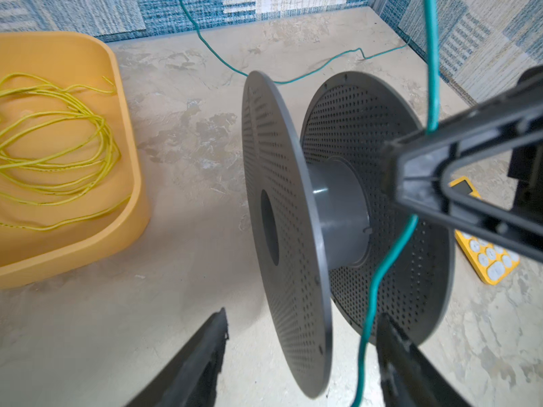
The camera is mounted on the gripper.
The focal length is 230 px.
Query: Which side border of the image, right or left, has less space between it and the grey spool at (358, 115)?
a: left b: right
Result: b
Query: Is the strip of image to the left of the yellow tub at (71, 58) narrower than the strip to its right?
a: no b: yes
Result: b
